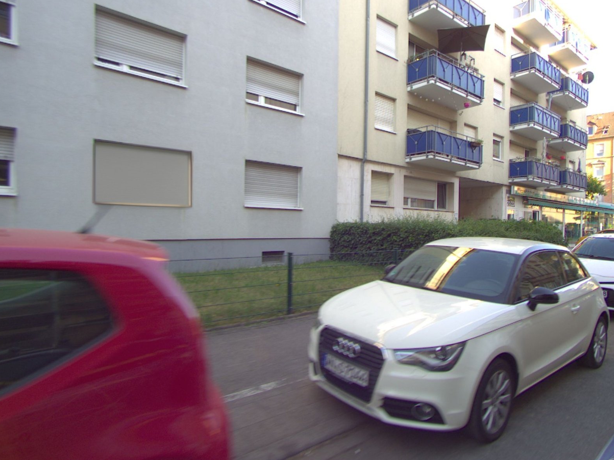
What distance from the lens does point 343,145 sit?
1316 centimetres

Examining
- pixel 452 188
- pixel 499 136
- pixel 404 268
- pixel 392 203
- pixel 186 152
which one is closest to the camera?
pixel 404 268

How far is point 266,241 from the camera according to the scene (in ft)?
37.4

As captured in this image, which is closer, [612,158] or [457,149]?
[457,149]

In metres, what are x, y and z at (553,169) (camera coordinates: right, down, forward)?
(13.85, -3.27, 20.96)

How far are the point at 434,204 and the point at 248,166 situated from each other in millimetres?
9580

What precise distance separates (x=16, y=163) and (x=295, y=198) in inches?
268

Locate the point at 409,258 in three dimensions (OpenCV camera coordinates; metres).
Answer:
(1.14, 0.31, 4.26)

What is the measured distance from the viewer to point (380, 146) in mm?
14225

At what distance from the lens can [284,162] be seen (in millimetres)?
11691

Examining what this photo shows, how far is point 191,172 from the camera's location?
10.0m

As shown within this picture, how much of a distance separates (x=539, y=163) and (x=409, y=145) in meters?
9.54

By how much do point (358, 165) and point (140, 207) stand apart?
7443mm

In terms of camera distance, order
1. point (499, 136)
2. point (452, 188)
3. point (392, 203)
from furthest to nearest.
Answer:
point (499, 136), point (452, 188), point (392, 203)

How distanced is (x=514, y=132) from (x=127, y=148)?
19.6m

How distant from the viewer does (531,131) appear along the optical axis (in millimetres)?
21129

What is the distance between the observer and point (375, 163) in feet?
46.8

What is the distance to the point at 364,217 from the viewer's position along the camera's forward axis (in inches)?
549

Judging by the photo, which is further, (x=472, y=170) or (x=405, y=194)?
(x=472, y=170)

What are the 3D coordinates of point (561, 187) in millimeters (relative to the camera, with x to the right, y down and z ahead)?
(16475, -2617, 24110)

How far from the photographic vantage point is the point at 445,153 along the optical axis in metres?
17.4

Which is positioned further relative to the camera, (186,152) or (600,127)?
(600,127)

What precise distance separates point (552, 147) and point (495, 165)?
7449 millimetres
